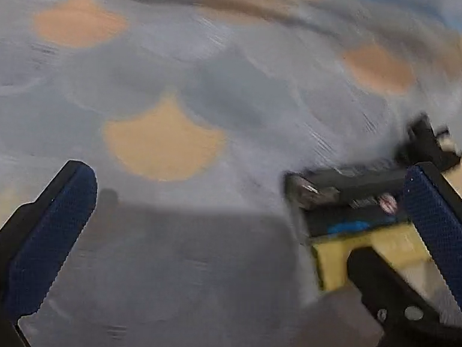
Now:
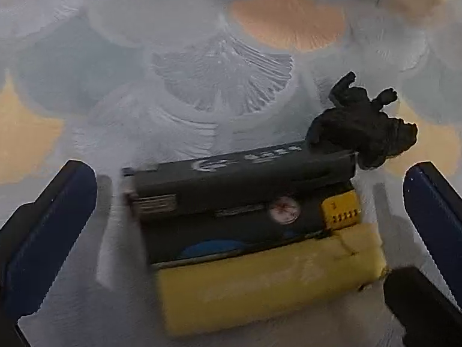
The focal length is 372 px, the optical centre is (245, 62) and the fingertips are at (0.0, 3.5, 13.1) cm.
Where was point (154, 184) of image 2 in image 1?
[318, 182]
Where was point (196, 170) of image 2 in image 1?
[341, 174]
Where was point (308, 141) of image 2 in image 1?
[397, 159]
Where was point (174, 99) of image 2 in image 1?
[318, 124]
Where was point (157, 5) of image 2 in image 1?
[294, 49]
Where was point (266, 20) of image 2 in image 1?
[366, 69]
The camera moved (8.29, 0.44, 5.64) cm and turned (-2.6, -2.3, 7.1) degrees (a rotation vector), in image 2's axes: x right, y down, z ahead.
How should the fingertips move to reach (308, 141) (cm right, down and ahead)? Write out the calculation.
In image 1: (397, 159)
Lens distortion: too large to triangulate
Estimated depth ≈ 14.2 cm
Right of the camera = (x − centre x) × depth / focal length = (308 − 245) × 14.2 / 372 = 2.4 cm
Down from the camera = (y − centre y) × depth / focal length = (141 − 62) × 14.2 / 372 = 3.0 cm
Offset = (right, down, depth) − fingertips = (2.4, 3.0, 14.2) − (0.0, 3.5, 13.1) = (2.4, -0.5, 1.1) cm
Between the fingers? maybe
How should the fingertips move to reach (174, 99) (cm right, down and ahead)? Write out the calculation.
In image 1: (318, 124)
Lens distortion: small
Corrected for the turn = (318, 124) rotated by (2.6, 2.3, -7.1) degrees = (339, 97)
Shift in x = 339 − 174 = 165 px
Pixels from centre = 339 − 245 = 94 px
Depth = (focal length × move right − pixels from centre × move ahead) / shift = (372 × 8.29 − 94 × 5.64) / 165 = (3083.88 − 530.16) / 165 = 2553.72 / 165 = 15.5 cm
Right of the camera = (x − centre x) × depth / focal length = (174 − 245) × 15.5 / 372 = -3.0 cm
Down from the camera = (y − centre y) × depth / focal length = (99 − 62) × 15.5 / 372 = 1.5 cm
Offset = (right, down, depth) − fingertips = (-3.0, 1.5, 15.5) − (0.0, 3.5, 13.1) = (-3.0, -2.0, 2.4) cm
Between the fingers? no
